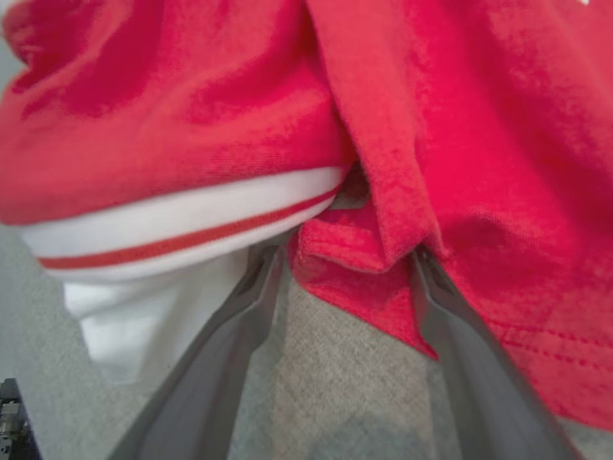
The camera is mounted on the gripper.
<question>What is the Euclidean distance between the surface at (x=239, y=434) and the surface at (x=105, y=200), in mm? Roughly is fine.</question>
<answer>80 mm</answer>
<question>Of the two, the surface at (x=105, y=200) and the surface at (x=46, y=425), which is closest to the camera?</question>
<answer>the surface at (x=105, y=200)</answer>
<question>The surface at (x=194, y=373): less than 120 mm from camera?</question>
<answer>yes</answer>
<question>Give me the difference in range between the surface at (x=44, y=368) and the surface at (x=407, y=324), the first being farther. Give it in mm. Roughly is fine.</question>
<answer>40 mm</answer>
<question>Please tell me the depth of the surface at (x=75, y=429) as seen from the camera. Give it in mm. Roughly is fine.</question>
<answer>121 mm</answer>
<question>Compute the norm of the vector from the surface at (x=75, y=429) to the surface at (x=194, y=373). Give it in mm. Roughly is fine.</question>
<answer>99 mm</answer>
